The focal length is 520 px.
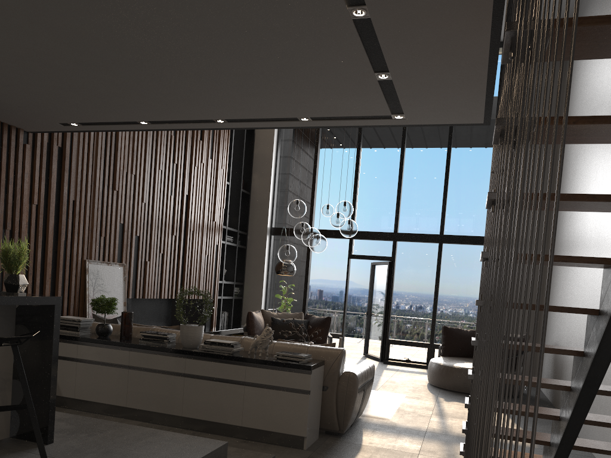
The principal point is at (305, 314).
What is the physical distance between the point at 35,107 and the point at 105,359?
2233 millimetres

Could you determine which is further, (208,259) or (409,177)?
(409,177)

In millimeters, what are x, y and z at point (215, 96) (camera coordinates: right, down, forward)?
(-651, -1568, 3760)

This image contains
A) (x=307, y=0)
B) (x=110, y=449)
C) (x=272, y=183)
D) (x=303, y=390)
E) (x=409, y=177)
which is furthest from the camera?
(x=272, y=183)

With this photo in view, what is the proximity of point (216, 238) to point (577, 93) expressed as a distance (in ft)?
19.6

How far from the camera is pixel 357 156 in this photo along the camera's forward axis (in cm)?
1019

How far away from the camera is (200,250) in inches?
339

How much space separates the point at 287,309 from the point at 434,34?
27.3 ft

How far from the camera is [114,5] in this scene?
260 cm

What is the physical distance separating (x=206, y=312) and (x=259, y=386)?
86 cm

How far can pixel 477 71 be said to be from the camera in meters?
3.03

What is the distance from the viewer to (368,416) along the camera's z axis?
5.58 meters

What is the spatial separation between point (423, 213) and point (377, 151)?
1.53 meters

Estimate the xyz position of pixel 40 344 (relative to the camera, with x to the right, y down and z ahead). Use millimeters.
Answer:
(-1621, 186, 3191)

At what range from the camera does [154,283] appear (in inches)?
294

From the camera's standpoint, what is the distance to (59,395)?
4.98 meters

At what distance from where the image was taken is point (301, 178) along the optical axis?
1064 cm

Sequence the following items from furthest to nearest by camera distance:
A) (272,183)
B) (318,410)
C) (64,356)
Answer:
1. (272,183)
2. (64,356)
3. (318,410)

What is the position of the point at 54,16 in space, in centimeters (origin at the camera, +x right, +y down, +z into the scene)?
(-133, -157, 276)

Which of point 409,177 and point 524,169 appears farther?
point 409,177

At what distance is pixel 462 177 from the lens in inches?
382

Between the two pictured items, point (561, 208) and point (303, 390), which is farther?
point (303, 390)

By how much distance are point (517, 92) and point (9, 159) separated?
16.6ft
